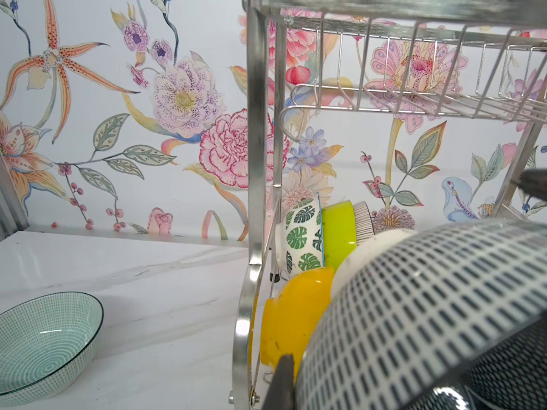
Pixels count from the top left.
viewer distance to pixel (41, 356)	33 cm
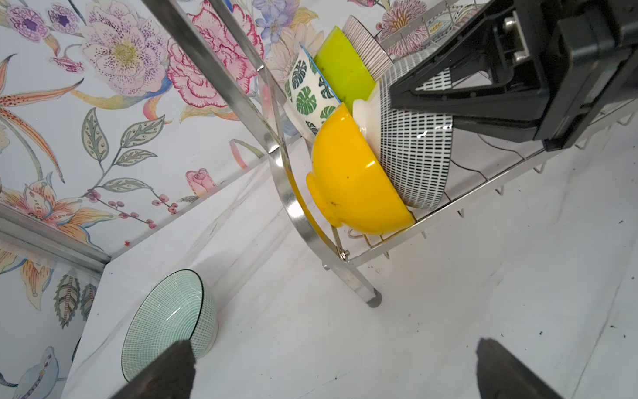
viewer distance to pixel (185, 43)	17 cm
